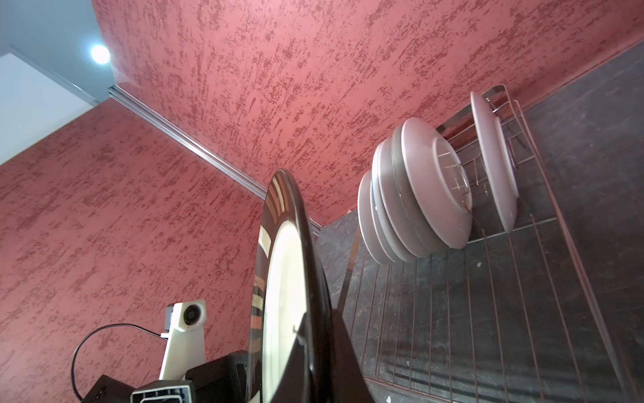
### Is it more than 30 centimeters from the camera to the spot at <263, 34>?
Yes.

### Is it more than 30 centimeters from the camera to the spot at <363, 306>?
Yes.

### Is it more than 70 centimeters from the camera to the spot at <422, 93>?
No.

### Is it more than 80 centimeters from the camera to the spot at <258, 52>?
No.

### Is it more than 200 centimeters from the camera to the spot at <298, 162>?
No.

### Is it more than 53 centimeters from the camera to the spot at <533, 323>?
No.

